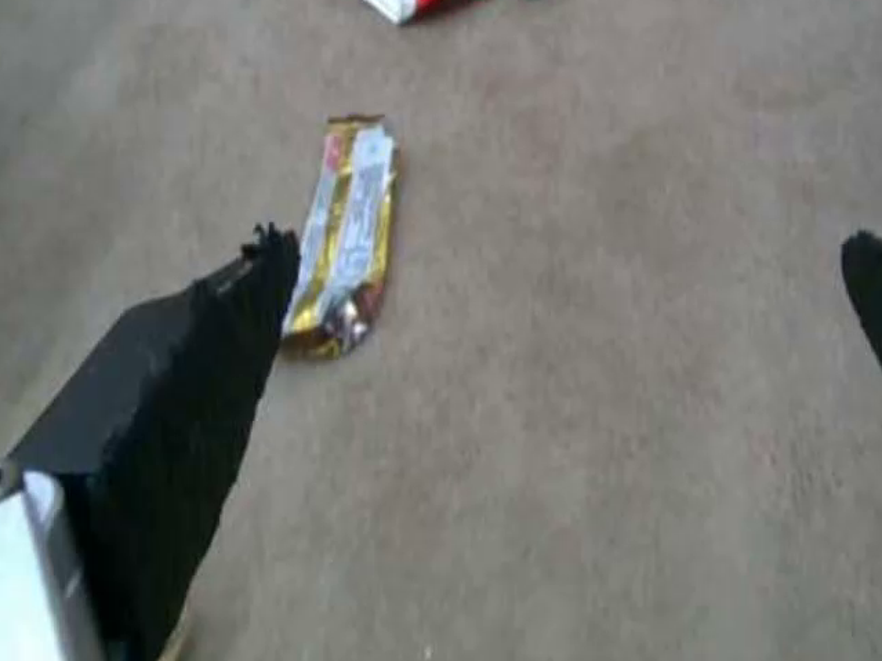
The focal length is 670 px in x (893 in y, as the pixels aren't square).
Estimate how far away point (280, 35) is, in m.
0.67
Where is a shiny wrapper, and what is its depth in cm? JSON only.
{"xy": [336, 301], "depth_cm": 45.2}
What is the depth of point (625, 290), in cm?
45.9
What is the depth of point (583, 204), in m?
0.51
